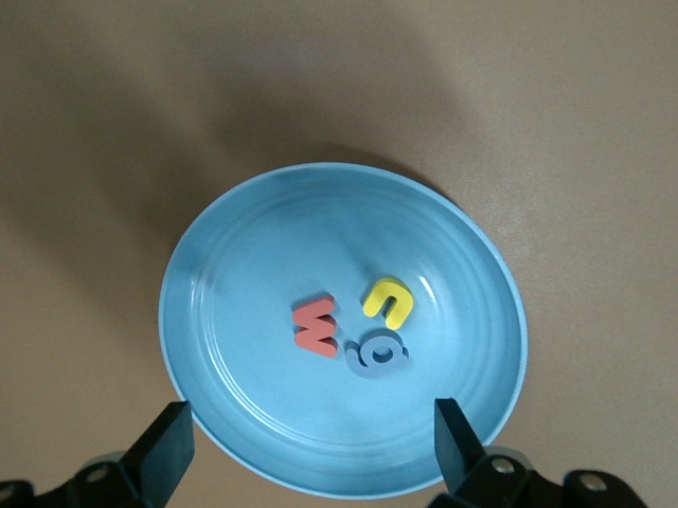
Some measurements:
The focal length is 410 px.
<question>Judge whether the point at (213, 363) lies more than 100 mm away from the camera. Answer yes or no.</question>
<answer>yes</answer>
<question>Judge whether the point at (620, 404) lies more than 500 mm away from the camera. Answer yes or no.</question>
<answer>no</answer>
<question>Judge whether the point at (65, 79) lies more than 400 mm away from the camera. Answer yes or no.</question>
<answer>no</answer>
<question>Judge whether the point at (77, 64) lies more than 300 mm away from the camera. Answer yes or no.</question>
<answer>no</answer>
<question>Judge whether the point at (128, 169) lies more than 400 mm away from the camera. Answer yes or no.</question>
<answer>no</answer>
